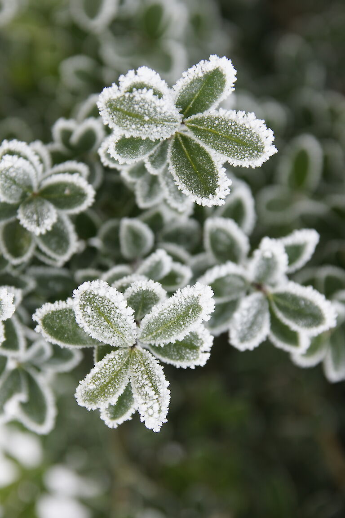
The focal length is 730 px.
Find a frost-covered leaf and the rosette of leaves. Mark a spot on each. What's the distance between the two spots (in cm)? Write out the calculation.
Frost-covered leaf: pixel (234, 136), depth ≈ 18.7 cm
Rosette of leaves: pixel (130, 343), depth ≈ 18.6 cm
Offset across the image ≈ 5.9 cm
Depth offset = 18.7 - 18.6 = 0.1 cm
Distance = √(offset across the image² + depth offset²) = √(5.9² + 0.1²) = 5.9 cm
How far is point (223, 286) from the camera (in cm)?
21.7
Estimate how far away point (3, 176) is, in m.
0.199
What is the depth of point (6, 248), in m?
0.211
